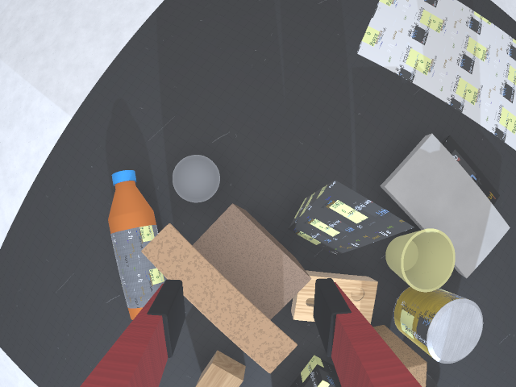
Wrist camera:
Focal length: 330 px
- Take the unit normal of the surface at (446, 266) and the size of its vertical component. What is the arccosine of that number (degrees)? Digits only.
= 82
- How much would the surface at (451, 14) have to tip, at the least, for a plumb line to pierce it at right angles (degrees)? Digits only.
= 0
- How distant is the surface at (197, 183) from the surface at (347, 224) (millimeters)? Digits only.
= 169
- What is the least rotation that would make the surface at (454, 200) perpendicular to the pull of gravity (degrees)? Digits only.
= 11
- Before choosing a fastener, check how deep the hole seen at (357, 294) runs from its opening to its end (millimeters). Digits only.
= 3
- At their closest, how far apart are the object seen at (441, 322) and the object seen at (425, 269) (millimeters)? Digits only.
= 9
